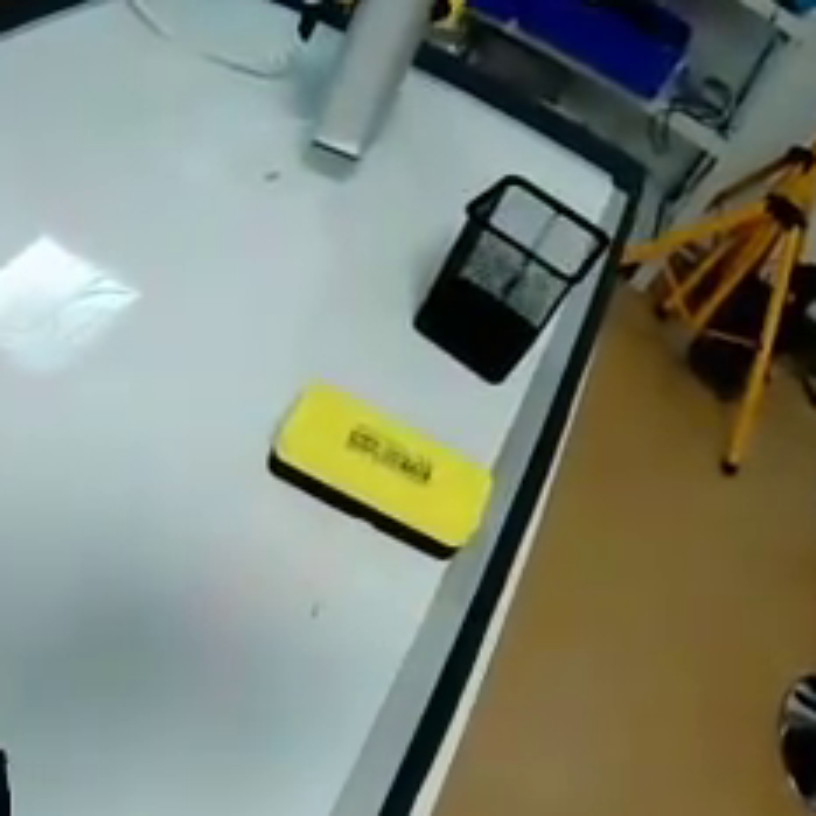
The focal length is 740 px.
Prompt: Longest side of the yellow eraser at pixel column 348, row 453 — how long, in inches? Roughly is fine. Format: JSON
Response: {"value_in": 4}

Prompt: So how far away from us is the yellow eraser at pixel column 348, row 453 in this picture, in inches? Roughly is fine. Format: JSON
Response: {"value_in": 14}

